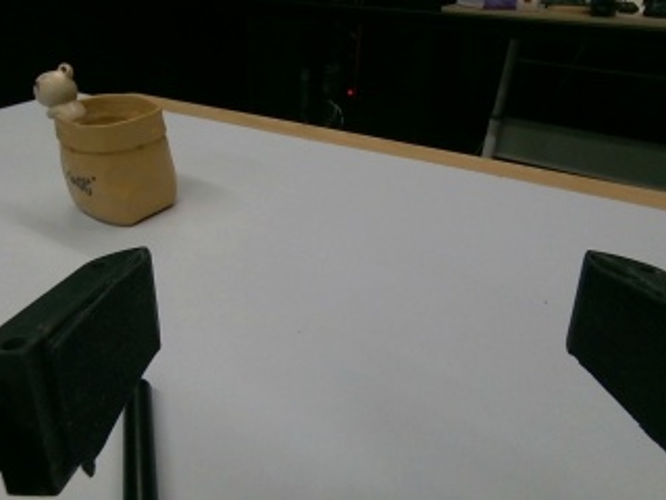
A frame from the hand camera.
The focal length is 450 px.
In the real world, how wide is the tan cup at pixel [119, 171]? approx. 76 millimeters
